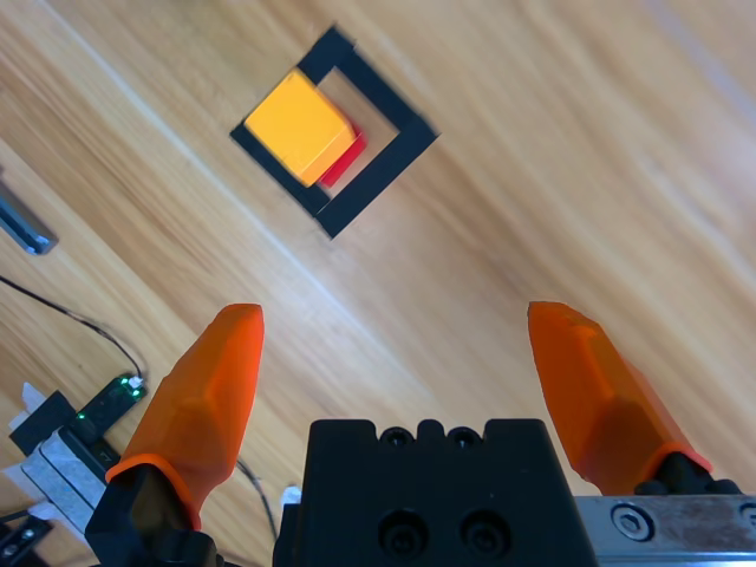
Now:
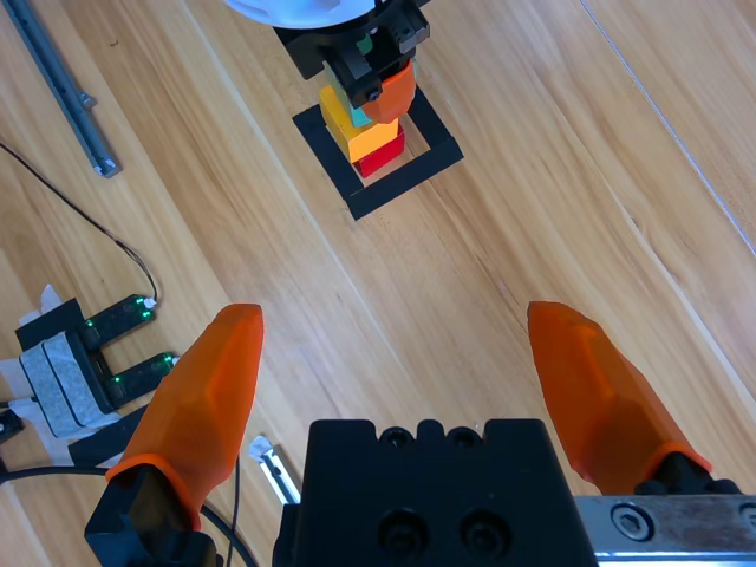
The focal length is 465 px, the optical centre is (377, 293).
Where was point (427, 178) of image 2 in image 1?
[402, 171]
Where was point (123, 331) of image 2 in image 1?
[119, 415]
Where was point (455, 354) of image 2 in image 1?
[474, 362]
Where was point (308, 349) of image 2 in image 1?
[316, 389]
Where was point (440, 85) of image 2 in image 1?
[392, 51]
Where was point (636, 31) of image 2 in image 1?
out of view
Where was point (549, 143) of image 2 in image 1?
[538, 93]
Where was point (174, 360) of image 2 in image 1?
hidden
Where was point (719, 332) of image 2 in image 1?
out of view
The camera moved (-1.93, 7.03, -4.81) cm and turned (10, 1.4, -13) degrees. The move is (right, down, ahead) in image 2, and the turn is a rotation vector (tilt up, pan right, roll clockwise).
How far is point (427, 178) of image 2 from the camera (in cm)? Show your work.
In image 1: (402, 171)
Lens distortion: small
Without the rotation = (402, 171) rotated by (-10, -1.4, 13) degrees = (407, 261)
Parallax in y = 261 - 178 = 83 px
Pixels from centre = 261 - 293 = -32 px
Depth = (focal length * move down - pixels from centre * move ahead) / parallax = (465 * 7.03 - (-32) * (-4.81)) / 83 = (3268.95 - 153.92) / 83 = 3115.03 / 83 = 37.5 cm
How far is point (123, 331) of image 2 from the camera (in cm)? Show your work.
In image 1: (119, 415)
Lens distortion: small
Without the rotation = (119, 415) rotated by (-10, -1.4, 13) degrees = (58, 440)
Parallax in y = 440 - 331 = 109 px
Pixels from centre = 440 - 293 = 147 px
Depth = (focal length * move down - pixels from centre * move ahead) / parallax = (465 * 7.03 - 147 * (-4.81)) / 109 = (3268.95 - (-707.07)) / 109 = 3976.02 / 109 = 36.5 cm
